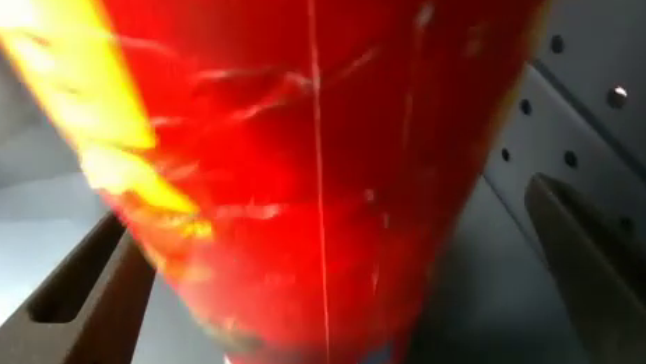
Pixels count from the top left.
Query: Depth-wise, the can seen at <323, 188> or the spot at pixel <520, 143>: which comes first?
[a] the spot at pixel <520, 143>
[b] the can seen at <323, 188>
Result: b
Query: Judge whether the spot at pixel <393, 269> lies more than 0.12 m away from the camera.
[a] Yes
[b] No
Result: b
Query: Estimate the real-world distance between the can seen at <323, 188> and the spot at pixel <242, 311>.
[a] 0.025 m
[b] 0.018 m
[c] 0.036 m
Result: c
Query: Please tell me the depth of the spot at pixel <4, 150> as seen from the camera.
[a] 0.211 m
[b] 0.343 m
Result: a
Query: Which has the larger distance to the camera, the spot at pixel <607, 48> or the spot at pixel <69, 237>?
[a] the spot at pixel <607, 48>
[b] the spot at pixel <69, 237>
Result: b
Query: I need to know: is the spot at pixel <242, 311> nearer the camera than the spot at pixel <621, 198> is?
[a] No
[b] Yes
Result: b
